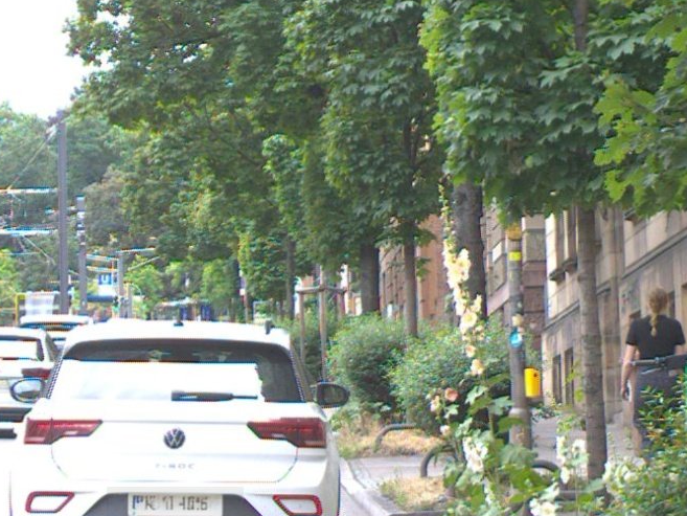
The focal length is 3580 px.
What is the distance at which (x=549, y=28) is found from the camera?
20405 mm

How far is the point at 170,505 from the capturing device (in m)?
18.1

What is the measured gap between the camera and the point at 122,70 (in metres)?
45.8

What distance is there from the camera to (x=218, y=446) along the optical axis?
18.1m

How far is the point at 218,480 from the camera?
18140 millimetres

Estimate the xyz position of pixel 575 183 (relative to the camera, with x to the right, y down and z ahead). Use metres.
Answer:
(1.32, -0.42, 20.46)

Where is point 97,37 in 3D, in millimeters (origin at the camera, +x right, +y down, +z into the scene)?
(-3210, -2860, 46802)

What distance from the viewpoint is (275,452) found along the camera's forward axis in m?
18.2

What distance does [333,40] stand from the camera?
3811 centimetres

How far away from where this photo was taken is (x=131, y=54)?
155ft

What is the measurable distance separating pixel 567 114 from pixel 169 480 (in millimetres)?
3836

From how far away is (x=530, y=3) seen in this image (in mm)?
20493

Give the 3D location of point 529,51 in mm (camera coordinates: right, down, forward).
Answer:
(1054, -1158, 20402)
